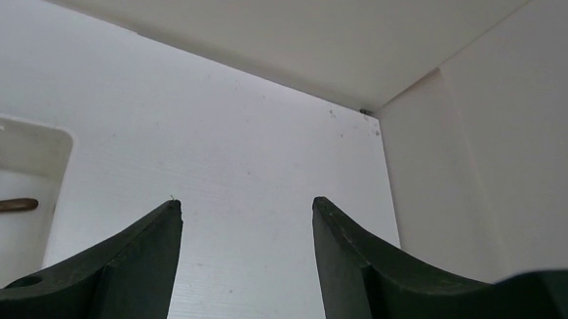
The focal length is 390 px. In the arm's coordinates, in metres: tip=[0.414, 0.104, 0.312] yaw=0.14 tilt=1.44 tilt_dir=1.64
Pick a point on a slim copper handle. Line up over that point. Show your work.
Slim copper handle: pixel (19, 203)
Going straight down, the gripper lands at: (117, 317)
Error right in the image ≈ -0.108 m
Error up in the image ≈ 0.091 m
Image right, in the arm's axes = (cos(yaw), sin(yaw)) = (cos(0.14), sin(0.14)) = (0.990, 0.140)
Image up, in the arm's axes = (-sin(yaw), cos(yaw)) = (-0.140, 0.990)
Move = error right * image right + error up * image up = -0.108 * (0.990, 0.140) + 0.091 * (-0.140, 0.990) = (-0.120, 0.075) m
Goal = tip + move = (0.414, 0.104) + (-0.120, 0.075) = (0.294, 0.179) m
Length of the move = sqrt((-0.120)^2 + 0.075^2) = 0.142 m
Lined up before the move (within 0.02 m)? 0.142 >= 0.02, so no
